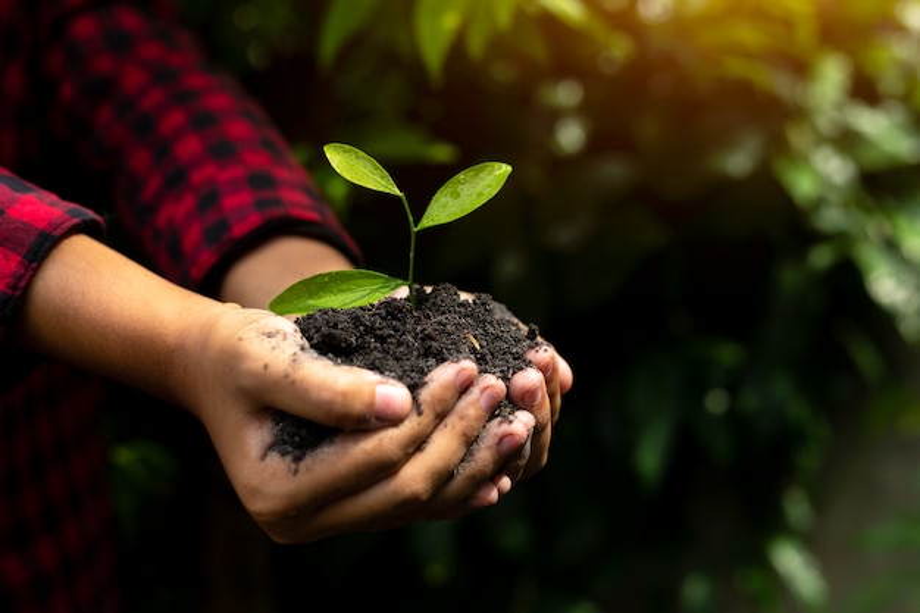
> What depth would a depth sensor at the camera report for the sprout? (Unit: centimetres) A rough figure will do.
52
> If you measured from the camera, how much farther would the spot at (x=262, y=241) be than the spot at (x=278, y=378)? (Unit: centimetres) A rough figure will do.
13
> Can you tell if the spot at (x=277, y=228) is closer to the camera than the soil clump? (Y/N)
N
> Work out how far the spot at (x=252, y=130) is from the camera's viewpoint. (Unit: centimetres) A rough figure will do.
65
